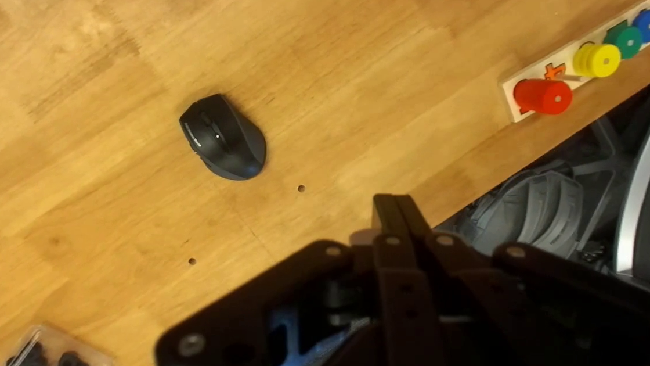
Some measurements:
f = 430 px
Query: Say the depth of the mouse at (x=226, y=139). [mm] Format: JSON
Result: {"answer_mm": 449}
Query: What's the camera's distance to the point at (x=176, y=248) in mm? Format: JSON
Result: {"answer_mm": 507}
Query: Depth of the point at (x=112, y=336) from the viewer in mm? Format: JSON
Result: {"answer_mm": 526}
Query: How far back from the lens is the point at (x=376, y=39) in mm? Format: JSON
Result: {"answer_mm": 477}
